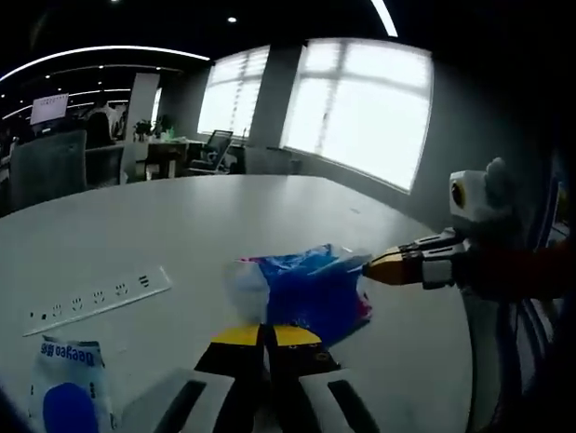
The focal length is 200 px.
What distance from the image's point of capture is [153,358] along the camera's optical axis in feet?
0.489

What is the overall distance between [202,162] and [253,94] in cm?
152.7

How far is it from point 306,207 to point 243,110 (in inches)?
118.97

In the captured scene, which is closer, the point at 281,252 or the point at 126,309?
the point at 126,309

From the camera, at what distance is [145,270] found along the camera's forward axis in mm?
275

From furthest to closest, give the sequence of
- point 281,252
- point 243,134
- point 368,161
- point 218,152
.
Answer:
point 243,134 → point 218,152 → point 368,161 → point 281,252

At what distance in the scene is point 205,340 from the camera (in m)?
0.201

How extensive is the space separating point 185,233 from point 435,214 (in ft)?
6.289

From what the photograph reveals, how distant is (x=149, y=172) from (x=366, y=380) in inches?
124.23

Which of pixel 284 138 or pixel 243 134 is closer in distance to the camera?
pixel 284 138

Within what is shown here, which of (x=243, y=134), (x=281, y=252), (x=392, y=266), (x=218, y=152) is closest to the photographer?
(x=392, y=266)

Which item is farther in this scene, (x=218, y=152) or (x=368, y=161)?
(x=218, y=152)

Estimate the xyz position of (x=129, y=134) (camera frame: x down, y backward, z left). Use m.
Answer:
(-2.062, -3.300, 3.687)

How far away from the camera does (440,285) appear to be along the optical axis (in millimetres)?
133

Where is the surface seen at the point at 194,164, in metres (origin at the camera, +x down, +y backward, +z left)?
(-0.682, -2.263, 1.179)

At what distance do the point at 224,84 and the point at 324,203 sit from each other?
382.3cm

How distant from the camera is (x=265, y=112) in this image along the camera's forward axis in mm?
2686

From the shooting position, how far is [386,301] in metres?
0.338

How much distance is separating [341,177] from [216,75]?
3649 millimetres

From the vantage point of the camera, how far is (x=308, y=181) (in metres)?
1.125

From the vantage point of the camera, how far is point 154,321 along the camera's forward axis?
197 mm

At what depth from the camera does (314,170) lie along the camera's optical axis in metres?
2.336

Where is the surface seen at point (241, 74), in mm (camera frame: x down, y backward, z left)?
(-2623, -2896, 794)
